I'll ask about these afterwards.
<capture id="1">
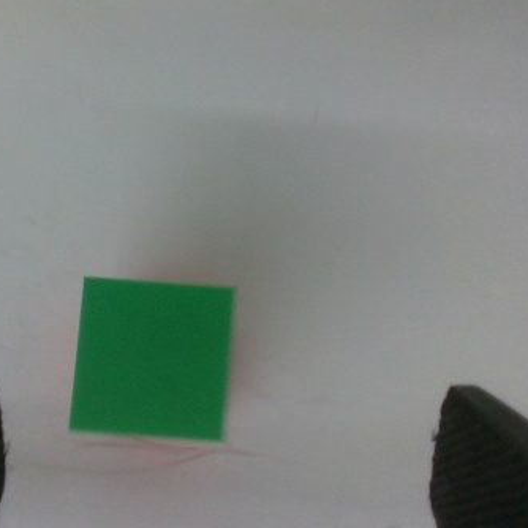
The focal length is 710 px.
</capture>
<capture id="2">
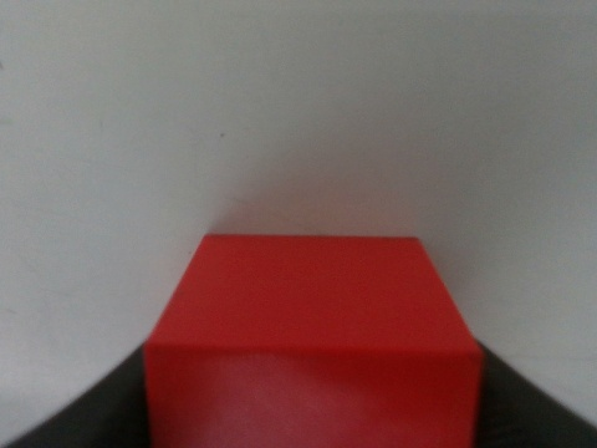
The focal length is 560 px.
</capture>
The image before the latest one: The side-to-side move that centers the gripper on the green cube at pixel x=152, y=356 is 0.6 inches to the left.
